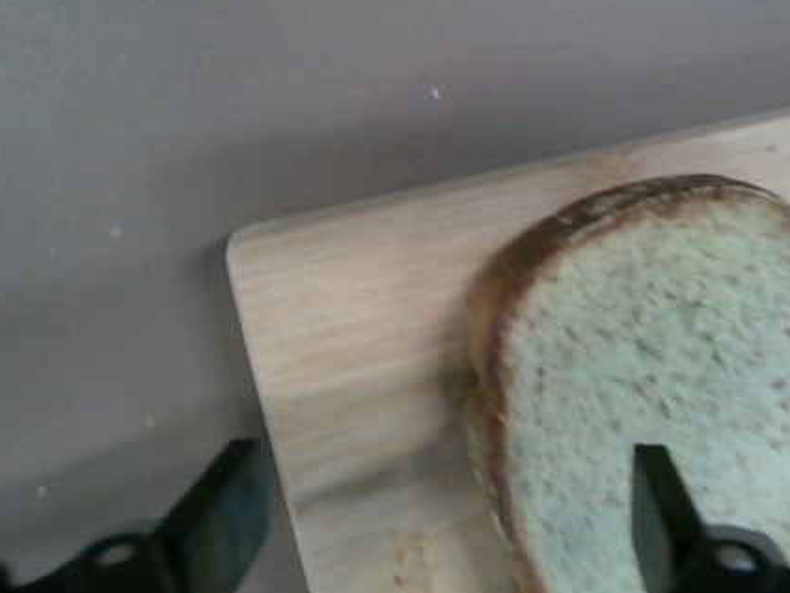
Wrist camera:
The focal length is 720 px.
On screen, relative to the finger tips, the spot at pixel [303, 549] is lower.
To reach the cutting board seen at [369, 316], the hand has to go left.
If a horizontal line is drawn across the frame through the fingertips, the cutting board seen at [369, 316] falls above it.
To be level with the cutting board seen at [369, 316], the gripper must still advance 0.019 meters.
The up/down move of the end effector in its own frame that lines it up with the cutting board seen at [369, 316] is 0.031 meters up.
